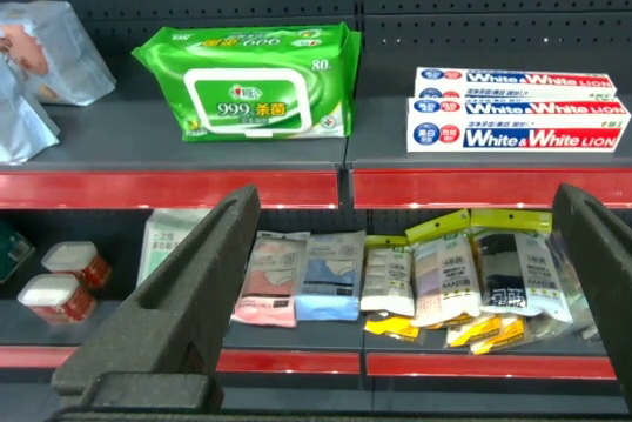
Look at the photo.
How broad is the green wipes pack? Answer: 0.107 metres
What's the overall length of the green wipes pack? Answer: 0.186 metres
